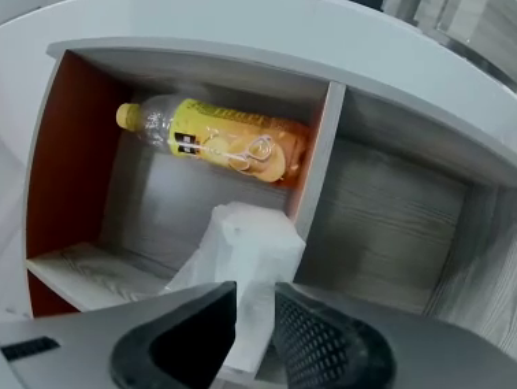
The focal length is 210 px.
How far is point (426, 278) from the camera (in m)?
0.250
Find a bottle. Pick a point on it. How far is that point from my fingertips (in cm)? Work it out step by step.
Where the fingertips would meet: at (246, 283), depth ~ 10.7 cm
Bottle: at (260, 147), depth ~ 17.4 cm
Forward = object depth - fingertip depth = 17.4 - 10.7 = 6.7 cm
Right of the fingertips ~ 0.8 cm
Down from the fingertips ~ -8.6 cm
Straight-line distance = sqrt(forward**2 + right**2 + down**2) = sqrt(6.7**2 + 0.8**2 + (-8.6)**2) = 10.9 cm
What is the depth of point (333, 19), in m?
0.205
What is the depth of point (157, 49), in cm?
14.1
